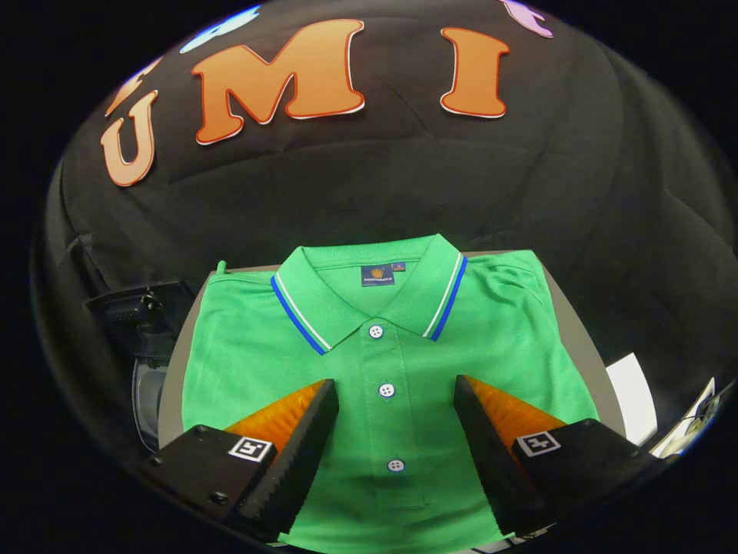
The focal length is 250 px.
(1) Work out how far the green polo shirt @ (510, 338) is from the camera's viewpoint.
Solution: Approximately 146 millimeters.
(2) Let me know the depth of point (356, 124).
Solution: Approximately 408 millimeters.
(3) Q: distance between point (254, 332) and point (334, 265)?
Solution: Approximately 93 millimeters.
